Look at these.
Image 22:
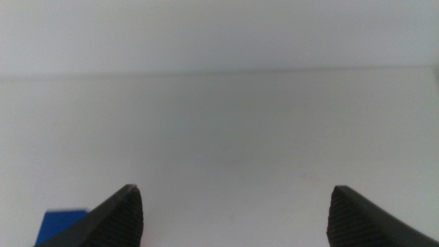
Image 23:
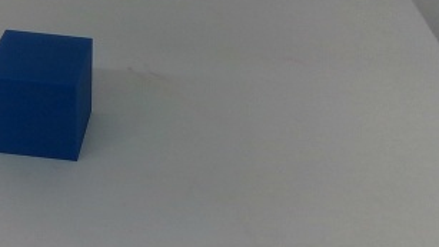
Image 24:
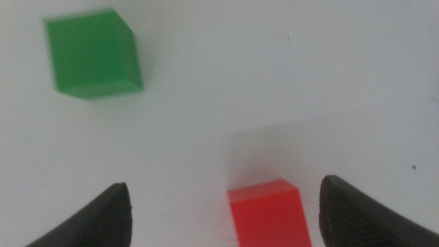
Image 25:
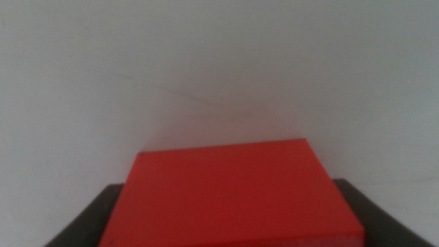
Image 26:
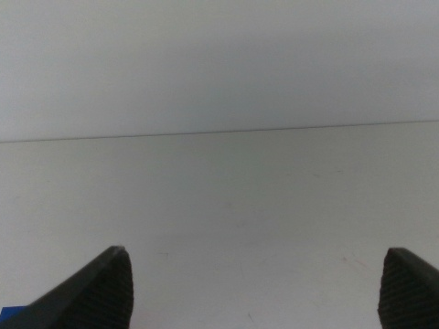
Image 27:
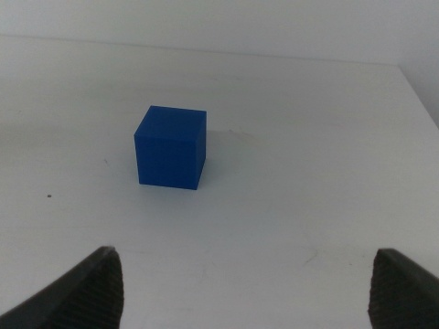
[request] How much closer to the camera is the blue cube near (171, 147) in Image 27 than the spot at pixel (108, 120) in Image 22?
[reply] 10.5 inches
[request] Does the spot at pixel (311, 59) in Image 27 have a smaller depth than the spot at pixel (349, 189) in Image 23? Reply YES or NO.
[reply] NO
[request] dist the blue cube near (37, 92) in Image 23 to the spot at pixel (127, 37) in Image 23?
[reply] 6.4 inches
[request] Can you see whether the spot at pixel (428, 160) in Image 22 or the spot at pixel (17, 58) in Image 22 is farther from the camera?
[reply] the spot at pixel (17, 58) in Image 22
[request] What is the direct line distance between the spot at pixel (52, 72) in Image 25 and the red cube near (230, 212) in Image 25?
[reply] 2.5 inches
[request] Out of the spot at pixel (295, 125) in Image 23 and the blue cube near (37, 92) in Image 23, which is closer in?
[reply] the blue cube near (37, 92) in Image 23
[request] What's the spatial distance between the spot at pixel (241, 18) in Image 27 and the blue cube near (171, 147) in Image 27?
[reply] 13.3 inches
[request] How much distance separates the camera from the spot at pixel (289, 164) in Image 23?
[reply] 15.4 inches
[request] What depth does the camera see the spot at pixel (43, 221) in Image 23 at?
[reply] 12.7 inches
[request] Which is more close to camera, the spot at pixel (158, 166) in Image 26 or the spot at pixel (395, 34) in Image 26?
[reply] the spot at pixel (395, 34) in Image 26
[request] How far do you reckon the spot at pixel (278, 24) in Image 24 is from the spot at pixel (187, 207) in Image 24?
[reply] 6.7 inches
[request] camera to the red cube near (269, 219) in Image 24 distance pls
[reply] 8.2 inches
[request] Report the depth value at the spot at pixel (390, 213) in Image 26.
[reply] 20.6 inches
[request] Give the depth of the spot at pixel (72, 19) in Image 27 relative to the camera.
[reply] 24.4 inches
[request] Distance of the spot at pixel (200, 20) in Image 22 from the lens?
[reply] 21.8 inches
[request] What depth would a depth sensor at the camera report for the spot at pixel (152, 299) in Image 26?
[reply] 20.4 inches
